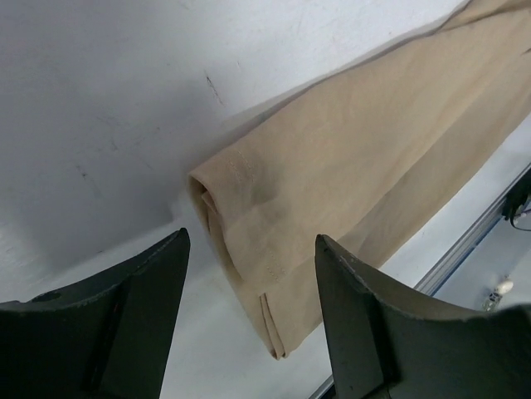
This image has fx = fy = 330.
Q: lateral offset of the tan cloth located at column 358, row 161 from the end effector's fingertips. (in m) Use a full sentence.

The left/right displacement of the tan cloth relative to the tool tip is 0.065 meters to the right.

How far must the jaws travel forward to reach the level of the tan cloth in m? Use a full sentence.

Measured along the approach axis, the fingertips are short of the tan cloth by 0.071 meters.

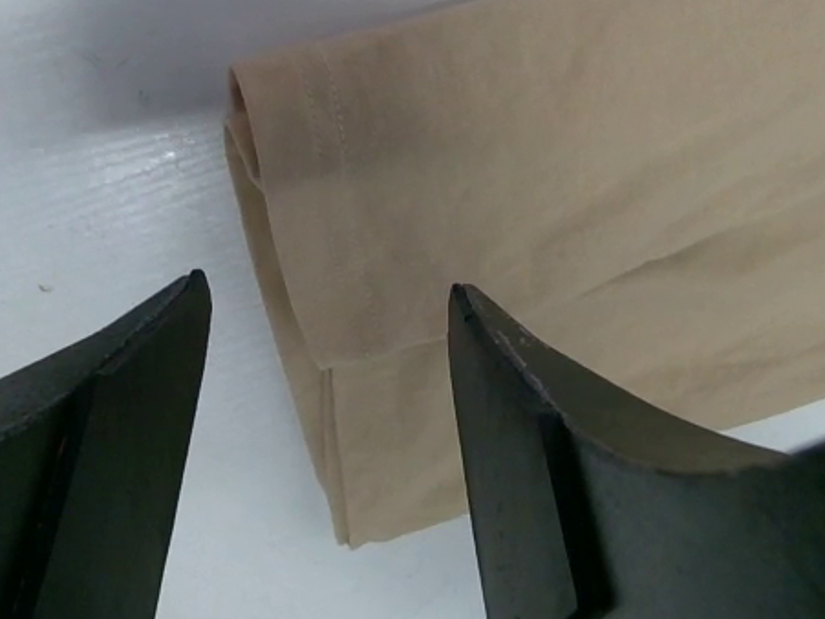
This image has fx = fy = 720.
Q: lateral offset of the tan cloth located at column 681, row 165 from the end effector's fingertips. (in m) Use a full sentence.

The left/right displacement of the tan cloth relative to the tool tip is 0.104 meters to the right.

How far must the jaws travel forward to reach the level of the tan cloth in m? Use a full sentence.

Measured along the approach axis, the fingertips are short of the tan cloth by 0.069 meters.

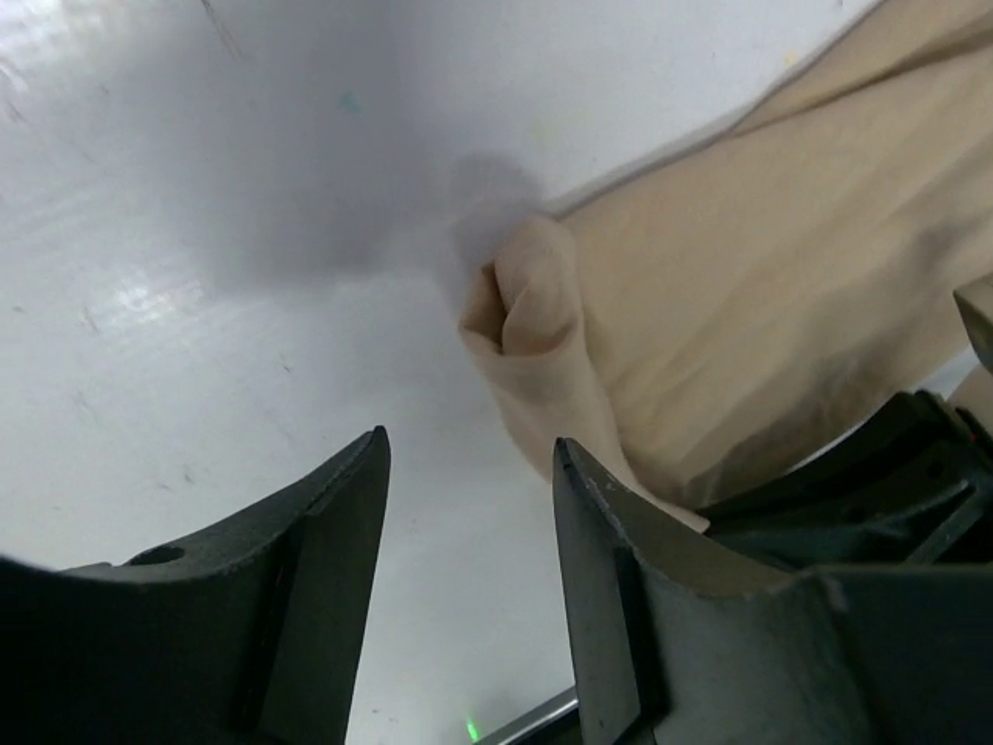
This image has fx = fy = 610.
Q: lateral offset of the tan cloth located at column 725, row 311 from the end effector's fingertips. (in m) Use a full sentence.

The left/right displacement of the tan cloth relative to the tool tip is 0.100 meters to the right.

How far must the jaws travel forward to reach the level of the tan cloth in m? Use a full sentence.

Measured along the approach axis, the fingertips are short of the tan cloth by 0.099 meters.

